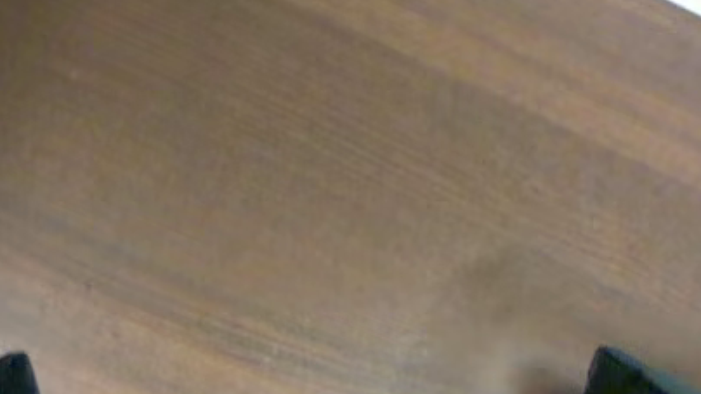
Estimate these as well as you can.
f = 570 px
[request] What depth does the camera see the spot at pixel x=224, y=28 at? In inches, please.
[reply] 17.4
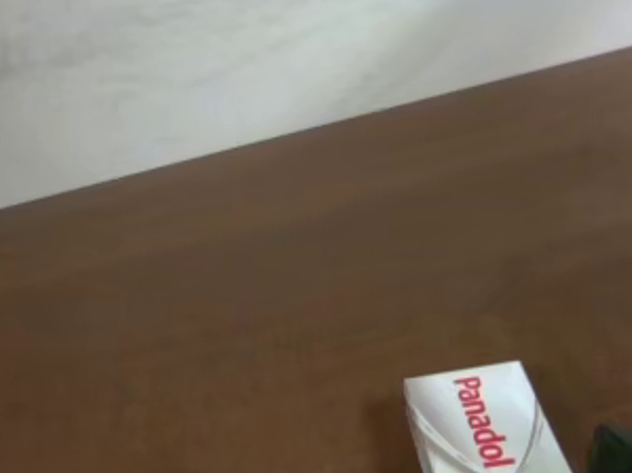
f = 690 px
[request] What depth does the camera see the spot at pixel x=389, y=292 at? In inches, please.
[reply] 16.1
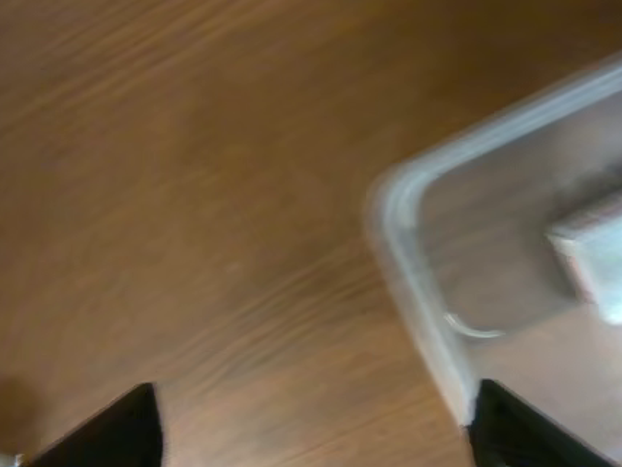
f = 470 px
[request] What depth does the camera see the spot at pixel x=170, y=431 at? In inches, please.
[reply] 11.3
